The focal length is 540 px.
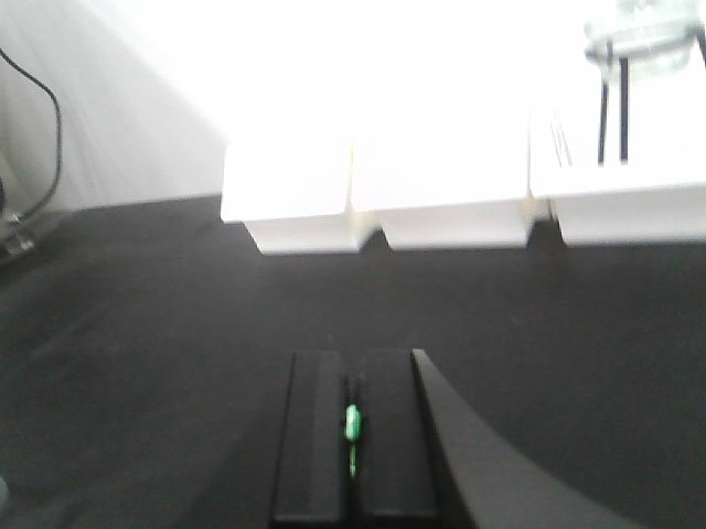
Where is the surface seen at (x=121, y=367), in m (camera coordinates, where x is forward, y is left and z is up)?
(0.473, 0.198, -0.104)

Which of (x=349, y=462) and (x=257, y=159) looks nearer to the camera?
(x=349, y=462)

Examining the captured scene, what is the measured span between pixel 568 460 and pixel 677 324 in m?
0.118

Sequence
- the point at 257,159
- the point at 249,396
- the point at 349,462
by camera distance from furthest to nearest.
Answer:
the point at 257,159 > the point at 249,396 > the point at 349,462

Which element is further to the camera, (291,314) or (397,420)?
(291,314)

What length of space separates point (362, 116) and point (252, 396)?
422 millimetres

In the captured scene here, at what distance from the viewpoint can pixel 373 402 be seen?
0.097 meters

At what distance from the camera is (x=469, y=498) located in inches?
2.63

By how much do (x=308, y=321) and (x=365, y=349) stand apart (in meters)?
0.076

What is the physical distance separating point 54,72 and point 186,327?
2.137 ft

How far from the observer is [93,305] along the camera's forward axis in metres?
0.613

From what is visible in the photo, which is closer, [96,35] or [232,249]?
[232,249]

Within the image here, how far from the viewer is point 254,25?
704 millimetres

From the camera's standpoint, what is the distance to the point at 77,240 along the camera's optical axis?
34.50 inches

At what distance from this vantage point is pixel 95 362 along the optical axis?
19.46 inches

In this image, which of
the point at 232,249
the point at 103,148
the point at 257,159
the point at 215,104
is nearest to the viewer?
the point at 257,159

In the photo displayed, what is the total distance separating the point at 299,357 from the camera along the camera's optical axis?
11.3 centimetres

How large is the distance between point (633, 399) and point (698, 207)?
16.1 centimetres

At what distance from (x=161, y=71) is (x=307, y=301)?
0.515 m

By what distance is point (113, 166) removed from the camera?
970mm

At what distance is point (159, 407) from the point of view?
40.3 centimetres

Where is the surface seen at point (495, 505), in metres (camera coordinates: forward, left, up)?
(0.066, -0.017, -0.031)

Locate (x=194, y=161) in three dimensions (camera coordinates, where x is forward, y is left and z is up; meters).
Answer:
(0.874, 0.252, 0.137)
